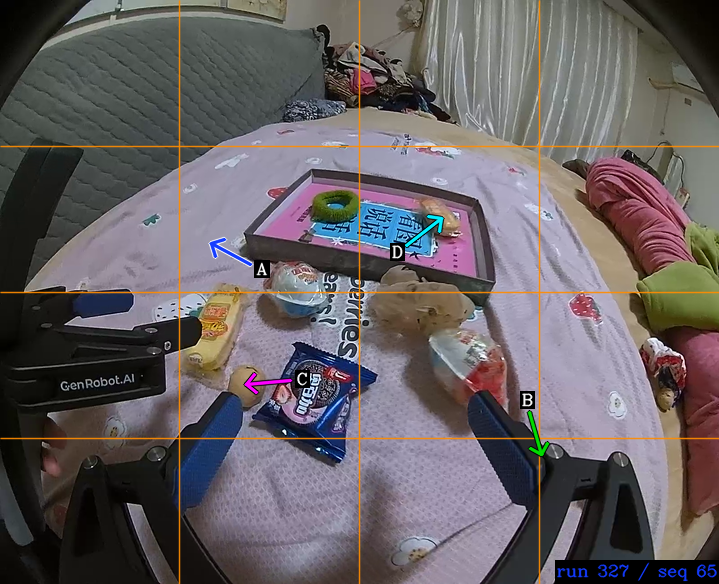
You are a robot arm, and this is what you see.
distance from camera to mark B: 6.5 cm.
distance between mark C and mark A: 24.1 cm.
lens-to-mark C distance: 18.9 cm.
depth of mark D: 35.9 cm.
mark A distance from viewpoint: 33.6 cm.
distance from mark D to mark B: 35.0 cm.
